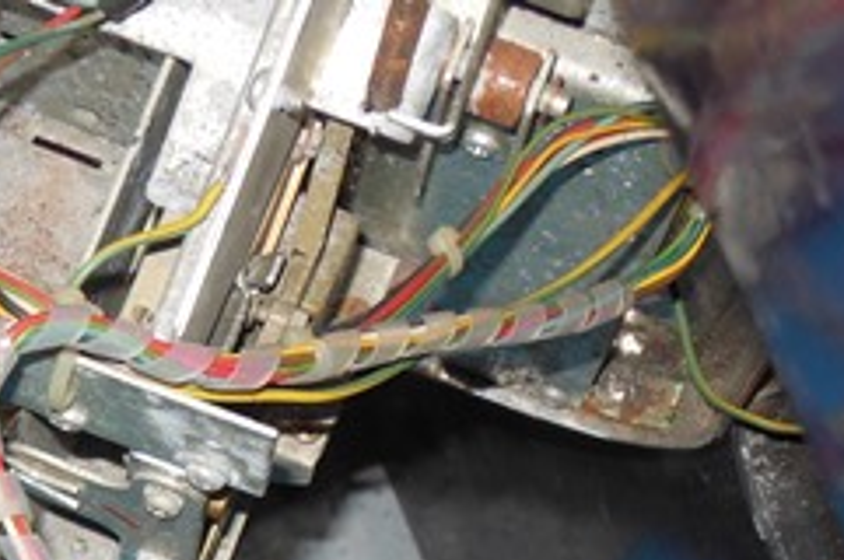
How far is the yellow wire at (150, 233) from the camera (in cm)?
60.3
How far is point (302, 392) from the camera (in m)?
0.605
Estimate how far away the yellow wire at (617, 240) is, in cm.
61.5
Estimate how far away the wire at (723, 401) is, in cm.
63.5
